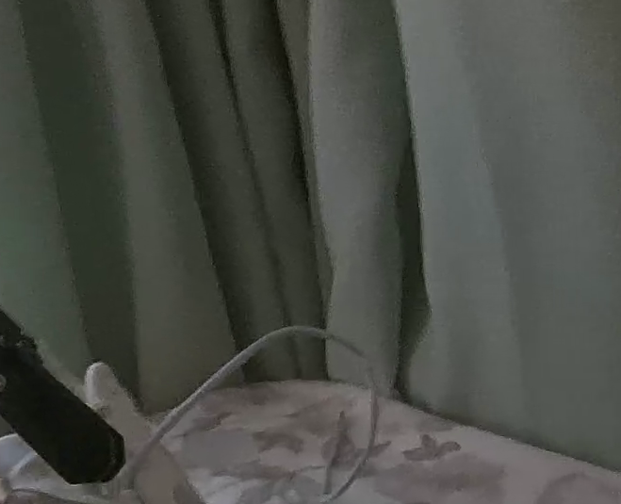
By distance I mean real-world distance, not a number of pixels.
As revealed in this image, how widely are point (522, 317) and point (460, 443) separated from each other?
0.375ft

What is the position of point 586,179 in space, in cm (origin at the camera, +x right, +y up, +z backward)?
(13.8, 4.0, -33.3)

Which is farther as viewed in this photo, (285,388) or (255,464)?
(285,388)

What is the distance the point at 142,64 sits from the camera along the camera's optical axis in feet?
1.69

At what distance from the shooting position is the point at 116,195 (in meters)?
0.54

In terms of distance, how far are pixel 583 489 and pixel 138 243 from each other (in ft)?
1.21

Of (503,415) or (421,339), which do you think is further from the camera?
(421,339)

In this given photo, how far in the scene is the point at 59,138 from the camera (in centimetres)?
51.2

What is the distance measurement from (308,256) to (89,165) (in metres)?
0.20

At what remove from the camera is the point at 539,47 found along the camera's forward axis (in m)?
0.33

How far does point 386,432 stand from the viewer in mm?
509

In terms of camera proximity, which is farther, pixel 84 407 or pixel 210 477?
pixel 210 477

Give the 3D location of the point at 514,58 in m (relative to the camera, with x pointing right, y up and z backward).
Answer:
(0.106, 0.100, -0.344)

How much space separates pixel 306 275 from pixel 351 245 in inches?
5.40

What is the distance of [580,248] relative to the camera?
1.134 feet

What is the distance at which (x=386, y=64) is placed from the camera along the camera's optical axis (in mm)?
443

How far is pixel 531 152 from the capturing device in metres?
0.35
